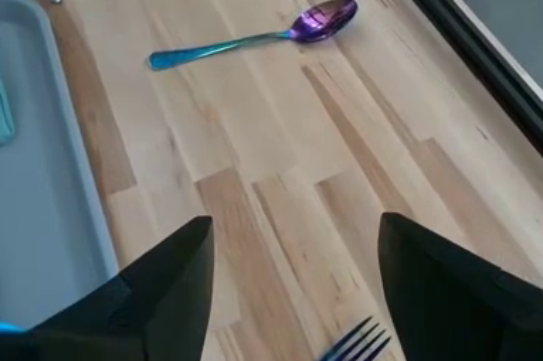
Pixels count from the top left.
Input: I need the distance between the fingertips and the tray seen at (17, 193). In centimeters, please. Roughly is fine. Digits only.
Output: 36
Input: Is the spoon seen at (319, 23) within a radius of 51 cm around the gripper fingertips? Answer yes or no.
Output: yes
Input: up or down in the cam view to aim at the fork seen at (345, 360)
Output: down
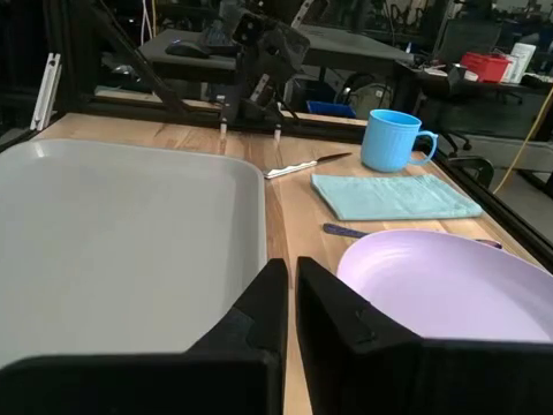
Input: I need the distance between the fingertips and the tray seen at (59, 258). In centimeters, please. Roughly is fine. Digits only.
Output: 33
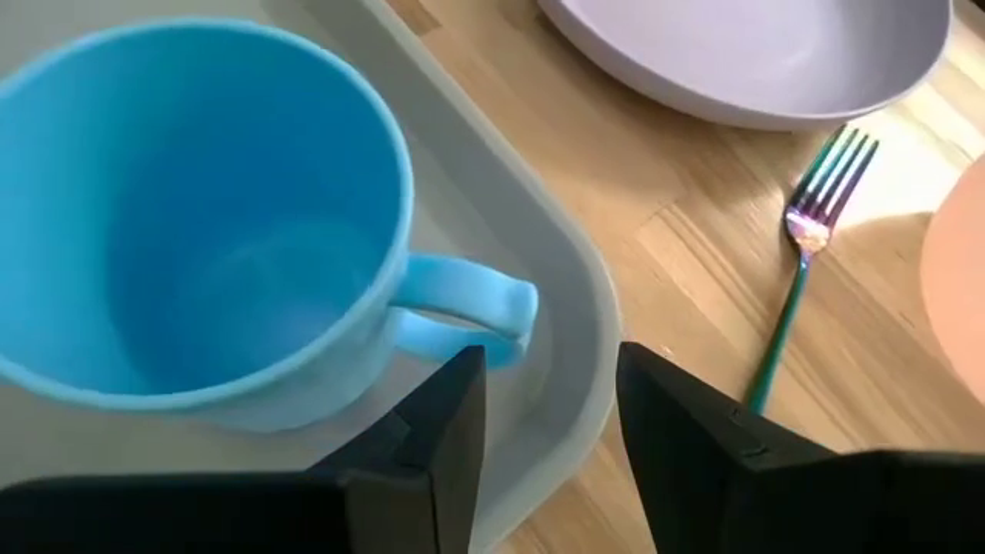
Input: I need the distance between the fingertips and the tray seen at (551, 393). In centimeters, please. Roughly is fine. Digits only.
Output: 8
